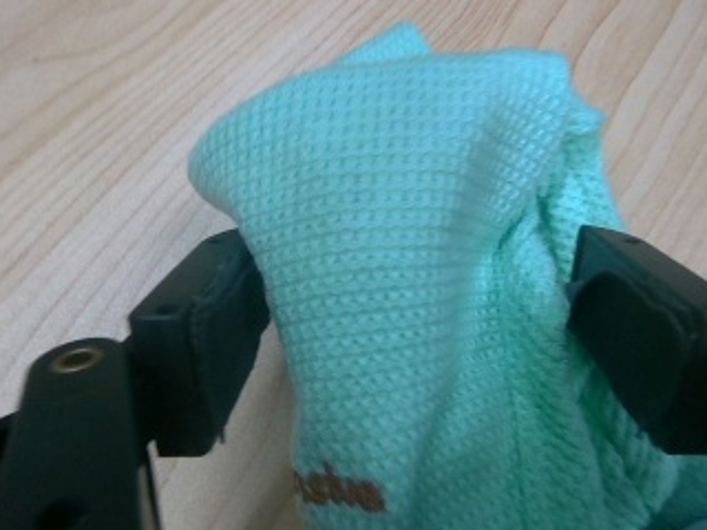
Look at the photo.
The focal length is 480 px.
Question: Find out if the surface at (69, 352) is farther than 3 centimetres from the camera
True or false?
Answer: True

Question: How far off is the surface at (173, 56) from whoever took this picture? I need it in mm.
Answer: 149 millimetres

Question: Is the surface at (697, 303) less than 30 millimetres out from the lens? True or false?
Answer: False

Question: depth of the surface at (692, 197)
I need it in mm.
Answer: 139 millimetres

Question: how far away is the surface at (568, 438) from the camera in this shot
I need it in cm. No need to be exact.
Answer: 8 centimetres

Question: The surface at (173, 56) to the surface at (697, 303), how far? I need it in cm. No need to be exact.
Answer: 15 centimetres

